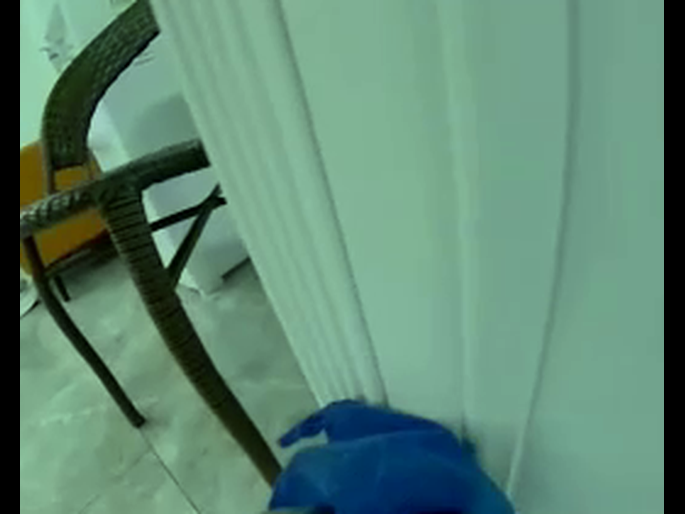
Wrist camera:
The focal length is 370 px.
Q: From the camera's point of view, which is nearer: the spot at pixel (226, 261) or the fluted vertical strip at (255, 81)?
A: fluted vertical strip at (255, 81)
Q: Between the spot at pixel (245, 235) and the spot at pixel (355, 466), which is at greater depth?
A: spot at pixel (245, 235)
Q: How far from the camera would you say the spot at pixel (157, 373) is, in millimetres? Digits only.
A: 678
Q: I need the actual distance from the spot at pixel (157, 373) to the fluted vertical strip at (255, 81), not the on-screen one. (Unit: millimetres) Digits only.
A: 741
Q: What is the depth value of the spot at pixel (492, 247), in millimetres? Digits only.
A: 66
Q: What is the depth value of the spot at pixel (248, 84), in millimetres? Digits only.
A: 85
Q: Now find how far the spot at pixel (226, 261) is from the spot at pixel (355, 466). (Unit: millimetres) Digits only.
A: 916
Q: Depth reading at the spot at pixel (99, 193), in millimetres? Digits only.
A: 236
